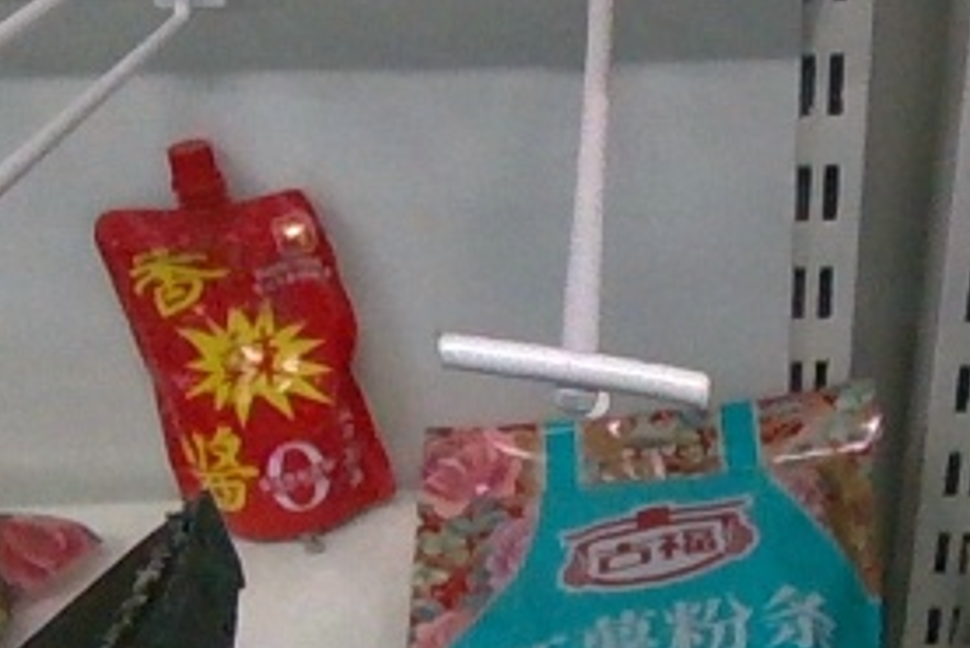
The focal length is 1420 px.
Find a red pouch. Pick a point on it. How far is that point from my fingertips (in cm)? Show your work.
Where the fingertips would meet: at (799, 571), depth ~ 10.0 cm
Red pouch: at (232, 288), depth ~ 56.7 cm
Forward = object depth - fingertip depth = 56.7 - 10.0 = 46.7 cm
Right of the fingertips ~ -18.7 cm
Down from the fingertips ~ -0.8 cm
Total distance = sqrt(forward**2 + right**2 + down**2) = sqrt(46.7**2 + (-18.7)**2 + (-0.8)**2) = 50.3 cm
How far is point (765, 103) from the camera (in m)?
0.564
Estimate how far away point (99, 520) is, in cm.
61.7
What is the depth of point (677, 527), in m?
0.553
